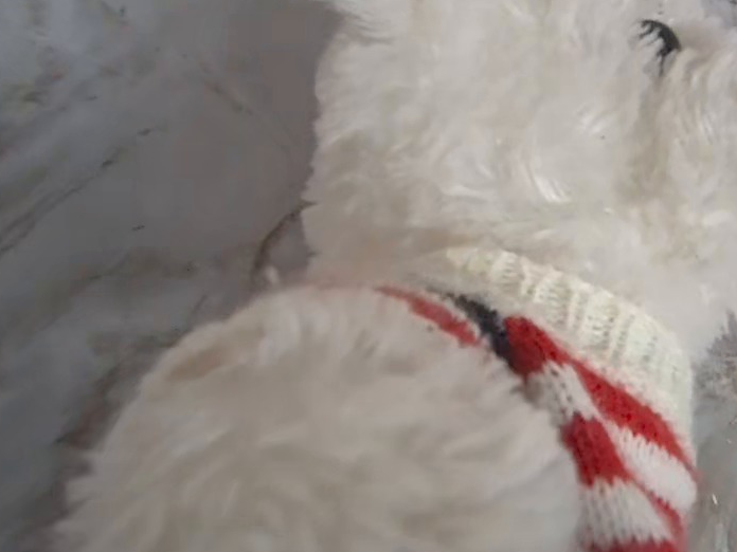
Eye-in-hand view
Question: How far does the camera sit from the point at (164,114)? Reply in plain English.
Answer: Measured from the camera, the point at (164,114) is 8.2 inches away.

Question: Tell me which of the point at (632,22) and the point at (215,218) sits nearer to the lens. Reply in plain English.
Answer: Of the point at (632,22) and the point at (215,218), the shallower in depth is the point at (632,22).

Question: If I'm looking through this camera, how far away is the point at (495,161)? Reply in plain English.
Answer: The point at (495,161) sits 5.0 inches from the camera.

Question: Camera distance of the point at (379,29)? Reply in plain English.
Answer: The depth of the point at (379,29) is 5.4 inches.

